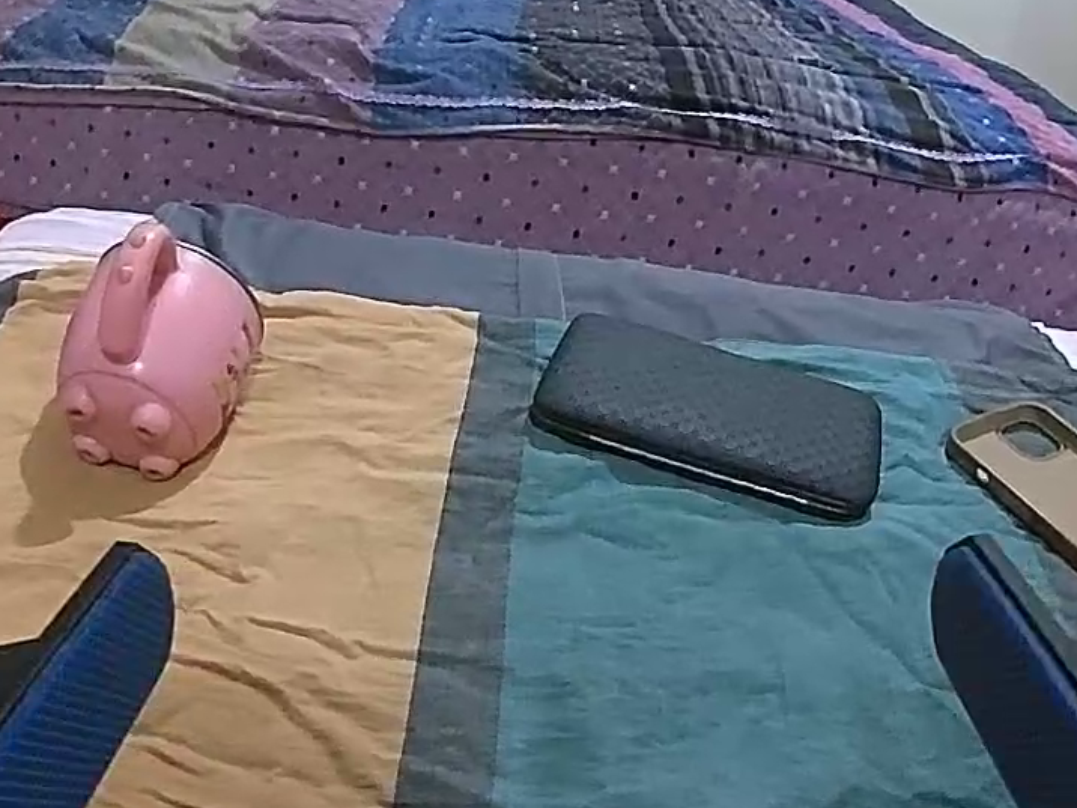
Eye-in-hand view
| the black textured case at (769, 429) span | 153mm |
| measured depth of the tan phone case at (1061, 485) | 391mm |
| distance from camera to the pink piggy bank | 319mm |
